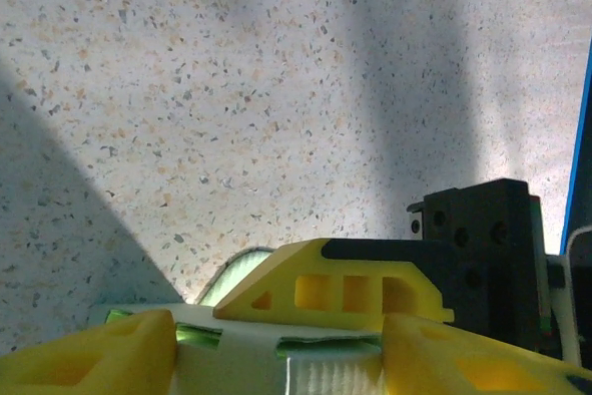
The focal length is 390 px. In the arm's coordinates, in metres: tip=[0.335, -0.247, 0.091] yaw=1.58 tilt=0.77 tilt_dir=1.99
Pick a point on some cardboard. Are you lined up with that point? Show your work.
Cardboard: at (247, 376)
Where the gripper would land if lowered vertically: (276, 333)
Gap right in the image ≈ -0.012 m
Gap up in the image ≈ -0.003 m
Image right, in the arm's axes = (cos(yaw), sin(yaw)) = (cos(1.58), sin(1.58)) = (-0.009, 1.000)
Image up, in the arm's axes = (-sin(yaw), cos(yaw)) = (-1.000, -0.009)
Move = gap right × image right + gap up × image up = -0.012 × (-0.009, 1.000) + (-0.003) × (-1.000, -0.009) = (0.003, -0.012) m
Goal = tip + move = (0.335, -0.247) + (0.003, -0.012) = (0.338, -0.259) m
Distance to move = √(0.003² + (-0.012)²) = 0.012 m
Lined up (within 0.02 m)? 0.012 < 0.02, so yes
